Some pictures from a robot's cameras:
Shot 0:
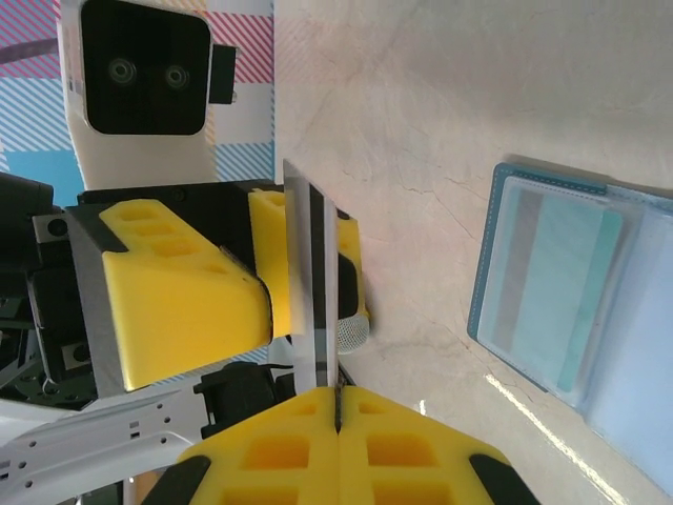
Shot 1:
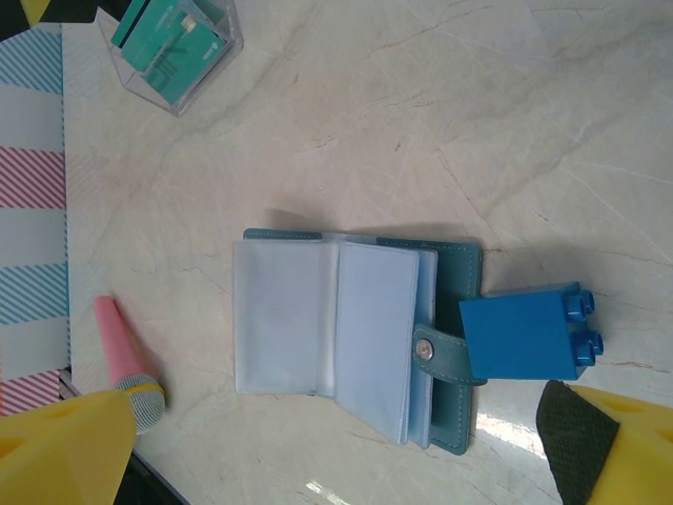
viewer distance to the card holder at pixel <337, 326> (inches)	9.3
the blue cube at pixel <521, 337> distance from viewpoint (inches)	6.0
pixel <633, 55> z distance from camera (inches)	5.9
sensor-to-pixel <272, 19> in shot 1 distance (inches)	11.0
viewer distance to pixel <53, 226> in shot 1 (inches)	25.3
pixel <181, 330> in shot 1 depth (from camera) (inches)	15.3
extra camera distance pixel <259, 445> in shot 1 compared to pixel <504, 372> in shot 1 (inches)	6.3
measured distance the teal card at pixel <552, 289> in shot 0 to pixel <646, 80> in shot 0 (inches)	3.5
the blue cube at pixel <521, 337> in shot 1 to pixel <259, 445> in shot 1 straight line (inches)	9.4
